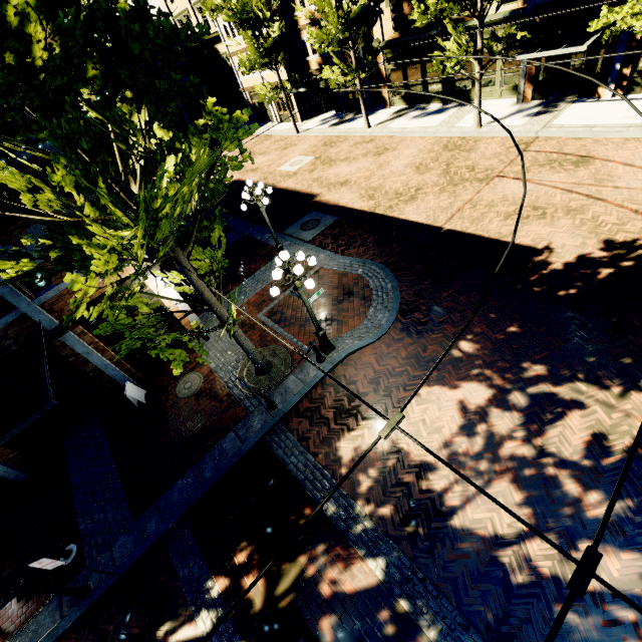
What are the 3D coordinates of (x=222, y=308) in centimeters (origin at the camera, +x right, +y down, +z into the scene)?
(-256, -32, 830)

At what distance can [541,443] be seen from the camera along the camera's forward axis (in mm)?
6613

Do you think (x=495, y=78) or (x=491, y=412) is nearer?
(x=491, y=412)

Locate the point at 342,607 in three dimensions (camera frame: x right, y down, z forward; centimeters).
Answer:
(39, 519, 582)

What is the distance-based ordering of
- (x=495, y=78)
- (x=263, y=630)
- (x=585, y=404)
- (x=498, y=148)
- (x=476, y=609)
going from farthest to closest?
(x=495, y=78)
(x=498, y=148)
(x=585, y=404)
(x=263, y=630)
(x=476, y=609)

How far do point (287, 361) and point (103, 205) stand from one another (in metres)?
6.47

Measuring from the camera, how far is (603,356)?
293 inches

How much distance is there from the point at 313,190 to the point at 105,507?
1708 cm

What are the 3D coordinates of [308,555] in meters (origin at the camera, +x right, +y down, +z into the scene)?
(-0.25, 4.76, 6.52)

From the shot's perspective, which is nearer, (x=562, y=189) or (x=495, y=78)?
(x=562, y=189)

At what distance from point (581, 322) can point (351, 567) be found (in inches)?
312

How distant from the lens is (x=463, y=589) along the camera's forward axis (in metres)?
5.49

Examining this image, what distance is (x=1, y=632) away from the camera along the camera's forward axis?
7.20 metres

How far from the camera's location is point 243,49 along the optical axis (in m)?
28.6

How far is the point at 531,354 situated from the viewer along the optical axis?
7996mm

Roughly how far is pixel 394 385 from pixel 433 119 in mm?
19184

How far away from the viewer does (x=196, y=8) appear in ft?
101

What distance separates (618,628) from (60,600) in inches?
422

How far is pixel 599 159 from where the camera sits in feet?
41.1

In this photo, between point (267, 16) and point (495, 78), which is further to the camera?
point (267, 16)

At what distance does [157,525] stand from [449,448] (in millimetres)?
7132

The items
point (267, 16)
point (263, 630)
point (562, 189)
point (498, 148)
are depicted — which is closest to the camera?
point (263, 630)

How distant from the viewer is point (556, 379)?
7.40 meters
